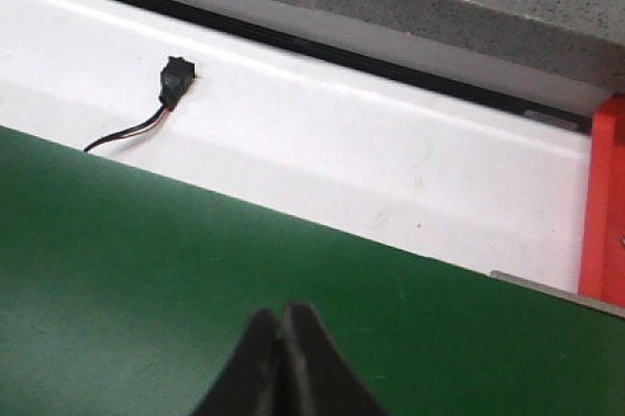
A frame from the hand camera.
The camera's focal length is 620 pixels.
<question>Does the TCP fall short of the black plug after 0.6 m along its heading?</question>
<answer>no</answer>
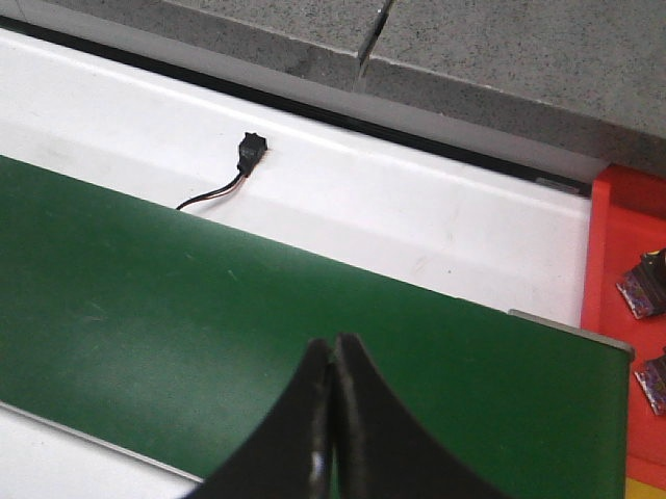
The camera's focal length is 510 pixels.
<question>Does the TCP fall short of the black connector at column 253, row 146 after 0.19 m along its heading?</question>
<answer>yes</answer>
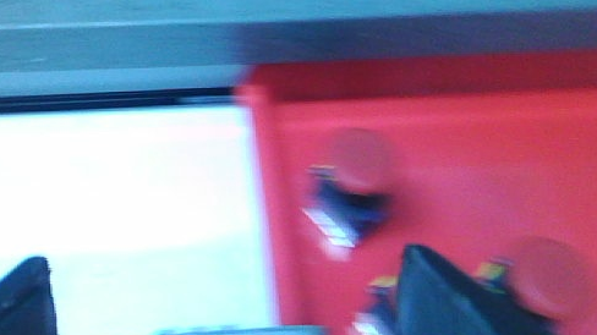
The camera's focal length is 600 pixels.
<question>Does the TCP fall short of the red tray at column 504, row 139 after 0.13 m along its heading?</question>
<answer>yes</answer>
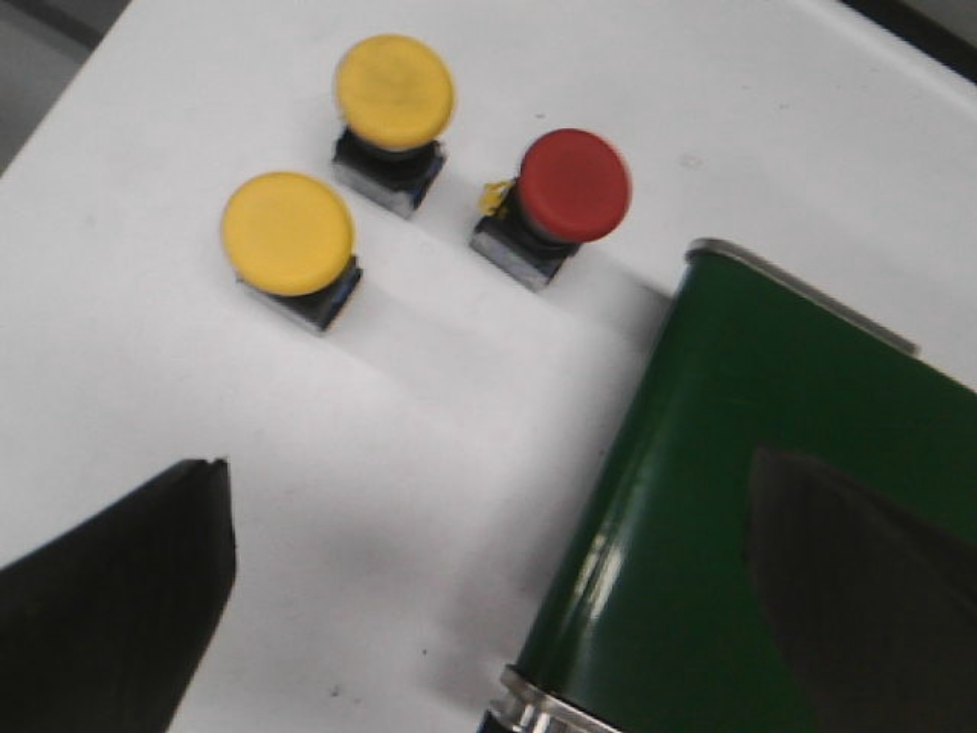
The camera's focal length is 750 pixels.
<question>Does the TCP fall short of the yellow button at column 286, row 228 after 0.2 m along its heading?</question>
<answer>no</answer>
